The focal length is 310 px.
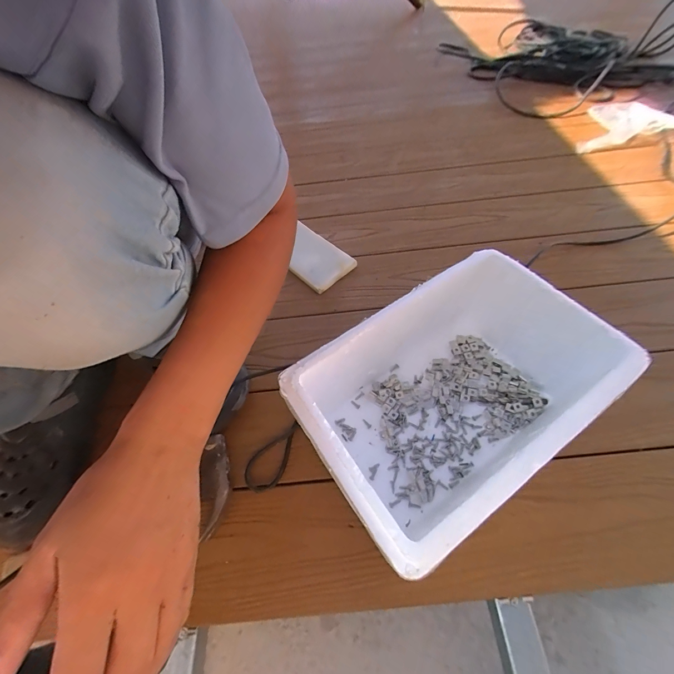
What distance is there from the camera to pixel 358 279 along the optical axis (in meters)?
0.623

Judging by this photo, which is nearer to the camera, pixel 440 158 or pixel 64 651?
pixel 64 651

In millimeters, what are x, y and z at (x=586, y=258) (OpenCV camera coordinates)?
(482, -151, 605)

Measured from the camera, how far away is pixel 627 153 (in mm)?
785

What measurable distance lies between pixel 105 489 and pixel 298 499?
27.4cm

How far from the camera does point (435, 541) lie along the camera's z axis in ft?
0.825

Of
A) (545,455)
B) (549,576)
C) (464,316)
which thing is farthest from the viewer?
(464,316)

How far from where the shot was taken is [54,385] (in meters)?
0.405

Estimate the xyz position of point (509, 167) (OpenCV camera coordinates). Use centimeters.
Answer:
(43.4, -42.7, 79.1)

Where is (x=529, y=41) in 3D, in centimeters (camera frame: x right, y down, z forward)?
(74.2, -114.1, 120.9)

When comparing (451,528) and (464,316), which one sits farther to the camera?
(464,316)

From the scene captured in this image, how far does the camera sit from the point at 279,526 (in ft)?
1.346

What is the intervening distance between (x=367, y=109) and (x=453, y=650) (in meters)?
1.263

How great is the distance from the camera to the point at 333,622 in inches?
17.78

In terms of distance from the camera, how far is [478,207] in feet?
2.365

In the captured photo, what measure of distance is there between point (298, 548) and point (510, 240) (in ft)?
2.220

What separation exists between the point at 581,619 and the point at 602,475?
20.9 centimetres

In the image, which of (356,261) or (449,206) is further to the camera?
(449,206)

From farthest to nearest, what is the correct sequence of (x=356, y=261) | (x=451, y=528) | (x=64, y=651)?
(x=356, y=261), (x=451, y=528), (x=64, y=651)

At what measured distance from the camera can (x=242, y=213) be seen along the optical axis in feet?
0.814

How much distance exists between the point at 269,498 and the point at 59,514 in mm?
274

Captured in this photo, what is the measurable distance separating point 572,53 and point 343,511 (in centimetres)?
150.7

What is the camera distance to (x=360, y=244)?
0.675m
